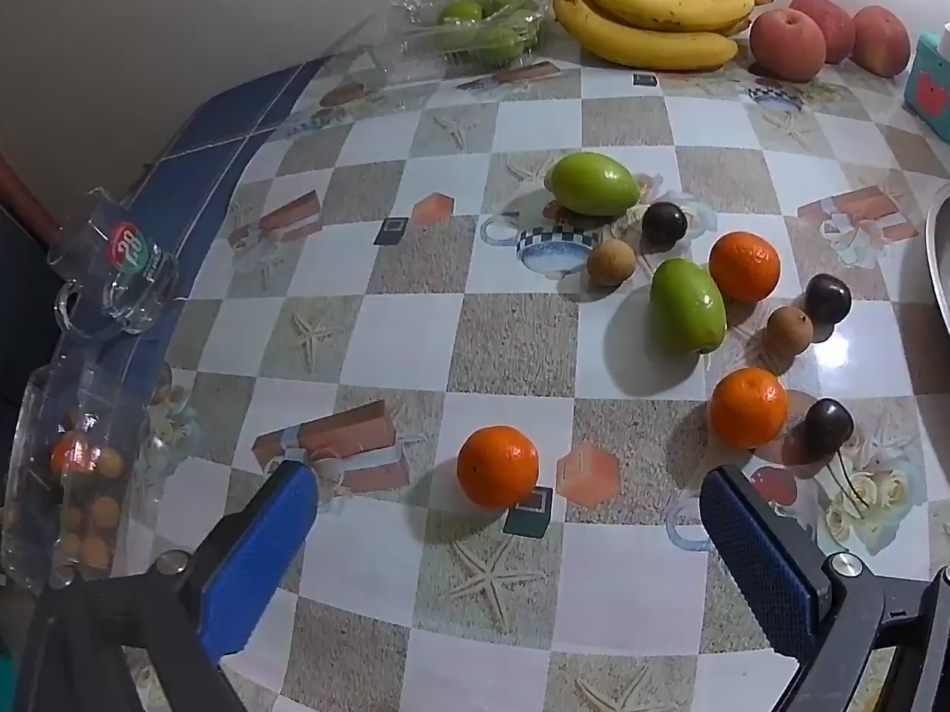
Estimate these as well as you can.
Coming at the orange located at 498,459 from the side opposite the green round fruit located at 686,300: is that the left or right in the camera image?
Left

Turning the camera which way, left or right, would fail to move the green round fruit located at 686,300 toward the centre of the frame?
Left

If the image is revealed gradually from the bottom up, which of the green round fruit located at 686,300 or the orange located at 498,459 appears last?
The green round fruit

